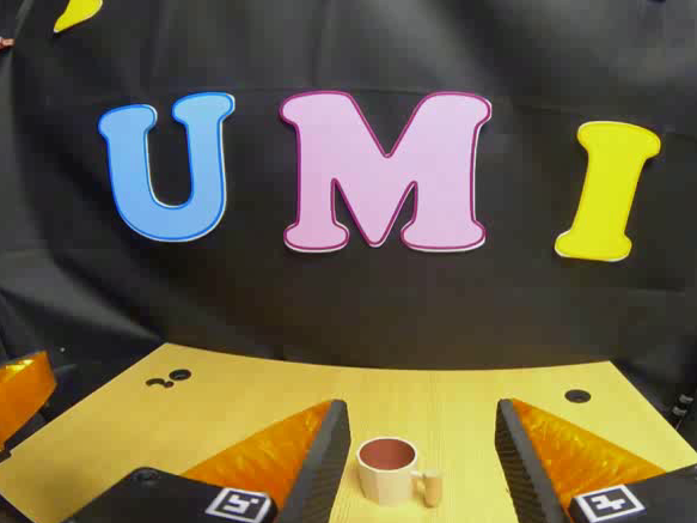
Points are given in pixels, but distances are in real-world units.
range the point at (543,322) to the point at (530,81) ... 0.51 m
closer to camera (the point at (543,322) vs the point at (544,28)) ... the point at (544,28)
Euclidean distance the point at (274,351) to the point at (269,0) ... 0.76 m
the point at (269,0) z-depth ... 0.44 m
